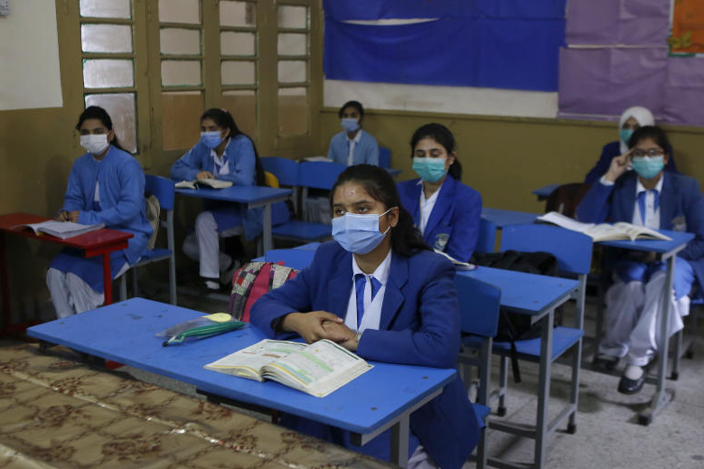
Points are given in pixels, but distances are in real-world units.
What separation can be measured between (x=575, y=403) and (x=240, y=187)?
2589mm

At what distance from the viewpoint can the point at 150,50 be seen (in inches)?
207

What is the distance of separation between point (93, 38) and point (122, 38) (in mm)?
230

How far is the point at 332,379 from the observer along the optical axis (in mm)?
1838

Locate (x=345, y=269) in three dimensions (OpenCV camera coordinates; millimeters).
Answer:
(-18, 102, 2293)

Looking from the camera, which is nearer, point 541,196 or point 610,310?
point 610,310

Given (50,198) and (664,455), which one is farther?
(50,198)

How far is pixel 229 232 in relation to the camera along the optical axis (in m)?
5.18

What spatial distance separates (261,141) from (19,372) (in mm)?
4403

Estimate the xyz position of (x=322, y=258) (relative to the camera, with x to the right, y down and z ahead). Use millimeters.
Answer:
(-88, 72, 2337)

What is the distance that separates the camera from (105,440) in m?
1.67

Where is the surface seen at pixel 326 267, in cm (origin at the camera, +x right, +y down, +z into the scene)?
(-7, 10, 232)

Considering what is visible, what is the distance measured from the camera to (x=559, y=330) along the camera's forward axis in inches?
129

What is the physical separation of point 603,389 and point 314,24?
414cm

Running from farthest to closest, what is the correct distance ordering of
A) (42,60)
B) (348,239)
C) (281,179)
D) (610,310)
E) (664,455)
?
1. (281,179)
2. (42,60)
3. (610,310)
4. (664,455)
5. (348,239)

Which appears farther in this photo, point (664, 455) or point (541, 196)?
point (541, 196)

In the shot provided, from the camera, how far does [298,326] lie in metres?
2.13

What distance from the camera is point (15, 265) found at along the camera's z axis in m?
4.67

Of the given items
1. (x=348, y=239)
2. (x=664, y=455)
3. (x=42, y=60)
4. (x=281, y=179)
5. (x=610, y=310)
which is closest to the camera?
(x=348, y=239)

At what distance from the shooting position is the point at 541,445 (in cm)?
285

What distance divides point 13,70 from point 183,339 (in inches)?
118

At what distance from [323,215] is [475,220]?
6.81 ft

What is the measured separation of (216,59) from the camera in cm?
579
